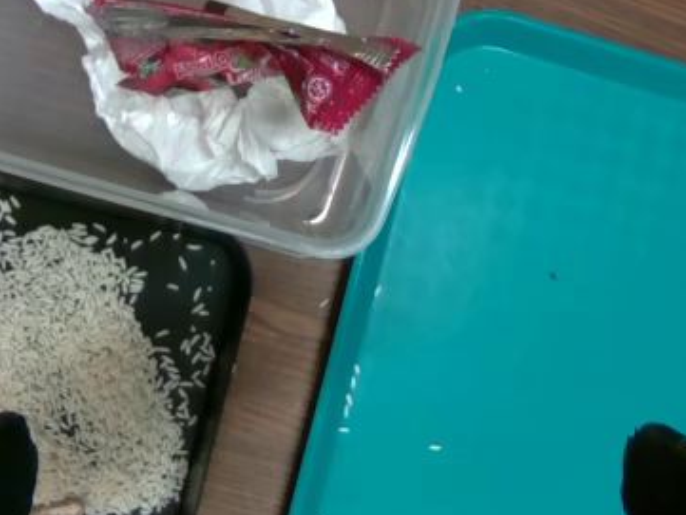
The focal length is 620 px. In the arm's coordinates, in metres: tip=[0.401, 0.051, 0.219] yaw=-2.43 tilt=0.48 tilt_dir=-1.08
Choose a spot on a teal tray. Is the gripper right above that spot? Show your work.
Teal tray: at (593, 274)
Going straight down, the gripper lands at: (278, 301)
Error right in the image ≈ 0.170 m
Error up in the image ≈ 0.015 m
Image right, in the arm's axes = (cos(yaw), sin(yaw)) = (cos(-2.43), sin(-2.43)) = (-0.757, -0.653)
Image up, in the arm's axes = (-sin(yaw), cos(yaw)) = (0.653, -0.757)
Move = error right * image right + error up * image up = 0.170 * (-0.757, -0.653) + 0.015 * (0.653, -0.757) = (-0.119, -0.122) m
Goal = tip + move = (0.401, 0.051) + (-0.119, -0.122) = (0.282, -0.071) m
Distance to move = sqrt((-0.119)^2 + (-0.122)^2) = 0.170 m
Lined up (within 0.02 m)? 0.170 >= 0.02, so no
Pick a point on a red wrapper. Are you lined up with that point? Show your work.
Red wrapper: at (189, 48)
Going straight down, the gripper lands at: (278, 301)
Error right in the image ≈ -0.040 m
Error up in the image ≈ 0.111 m
Image right, in the arm's axes = (cos(yaw), sin(yaw)) = (cos(-2.43), sin(-2.43)) = (-0.757, -0.653)
Image up, in the arm's axes = (-sin(yaw), cos(yaw)) = (0.653, -0.757)
Move = error right * image right + error up * image up = -0.040 * (-0.757, -0.653) + 0.111 * (0.653, -0.757) = (0.103, -0.058) m
Goal = tip + move = (0.401, 0.051) + (0.103, -0.058) = (0.504, -0.007) m
Distance to move = sqrt(0.103^2 + (-0.058)^2) = 0.118 m
Lined up (within 0.02 m)? 0.118 >= 0.02, so no
